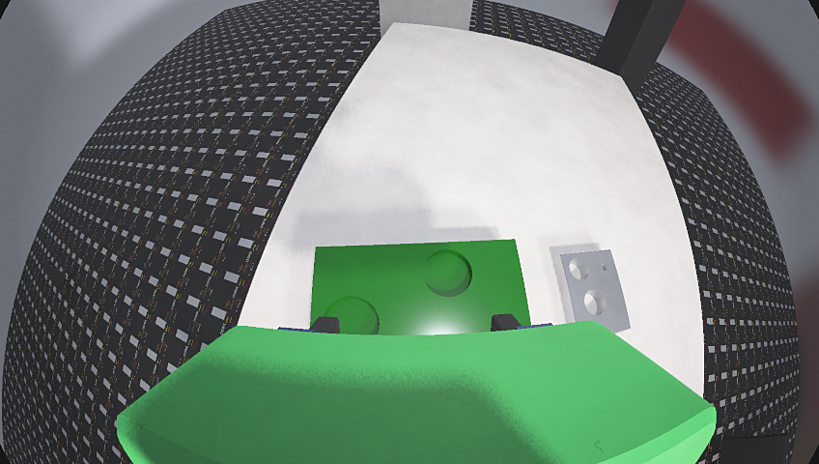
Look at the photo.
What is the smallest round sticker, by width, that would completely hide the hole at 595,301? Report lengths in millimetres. 26
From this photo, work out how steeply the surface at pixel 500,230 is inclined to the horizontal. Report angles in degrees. 0
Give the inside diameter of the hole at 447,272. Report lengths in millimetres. 41
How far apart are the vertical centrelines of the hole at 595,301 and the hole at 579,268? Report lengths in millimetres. 36
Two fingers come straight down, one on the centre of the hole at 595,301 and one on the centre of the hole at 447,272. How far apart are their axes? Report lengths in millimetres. 148
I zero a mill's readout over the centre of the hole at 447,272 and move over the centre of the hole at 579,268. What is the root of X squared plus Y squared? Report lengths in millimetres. 133
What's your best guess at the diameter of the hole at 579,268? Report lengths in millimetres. 23
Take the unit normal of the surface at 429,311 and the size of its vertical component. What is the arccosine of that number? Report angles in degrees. 0
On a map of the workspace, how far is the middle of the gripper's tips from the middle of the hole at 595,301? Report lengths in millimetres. 176
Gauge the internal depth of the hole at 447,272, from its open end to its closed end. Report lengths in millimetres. 8
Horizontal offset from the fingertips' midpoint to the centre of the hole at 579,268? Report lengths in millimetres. 174
